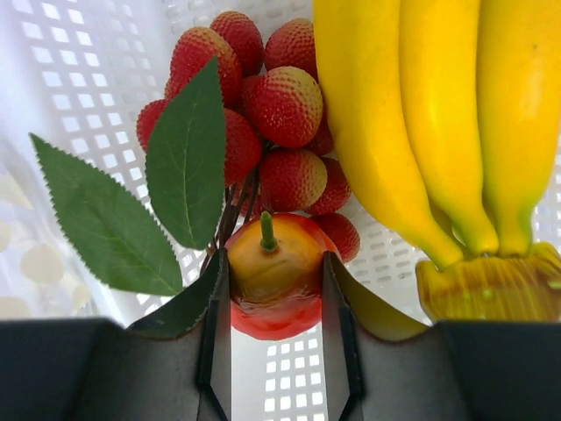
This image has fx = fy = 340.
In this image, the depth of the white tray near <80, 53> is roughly 169 mm.
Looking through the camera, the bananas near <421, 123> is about 162 mm away.
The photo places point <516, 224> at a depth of 154 mm.
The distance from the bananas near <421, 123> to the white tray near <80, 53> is 171 mm.
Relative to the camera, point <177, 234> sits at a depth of 167 mm.
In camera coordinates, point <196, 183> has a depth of 150 mm.
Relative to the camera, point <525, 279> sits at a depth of 138 mm.
